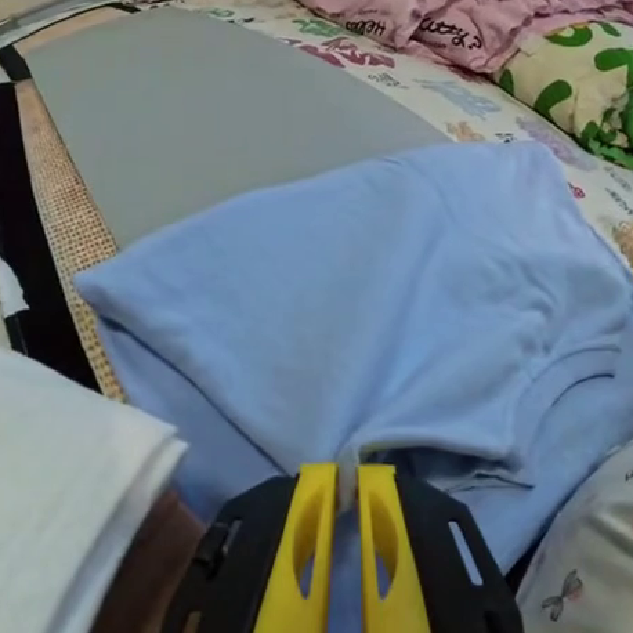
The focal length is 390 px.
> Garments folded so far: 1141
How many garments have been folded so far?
So far, 1141 garments have been folded.
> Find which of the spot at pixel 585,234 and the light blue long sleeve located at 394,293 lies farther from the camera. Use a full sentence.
Comparing the spot at pixel 585,234 with the light blue long sleeve located at 394,293, the object at greater depth is the spot at pixel 585,234.
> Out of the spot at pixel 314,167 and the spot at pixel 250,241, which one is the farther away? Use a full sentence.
Comparing the spot at pixel 250,241 and the spot at pixel 314,167, the more distant object is the spot at pixel 314,167.
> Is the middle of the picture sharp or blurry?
Sharp
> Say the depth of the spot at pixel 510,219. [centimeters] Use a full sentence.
The range from the camera to the spot at pixel 510,219 is 49.3 centimetres.
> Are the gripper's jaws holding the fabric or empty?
Holding the fabric
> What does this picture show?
A gripper with yellow fingers is pinching a light blue garment laid over a grey board on a bed with patterned bedding.
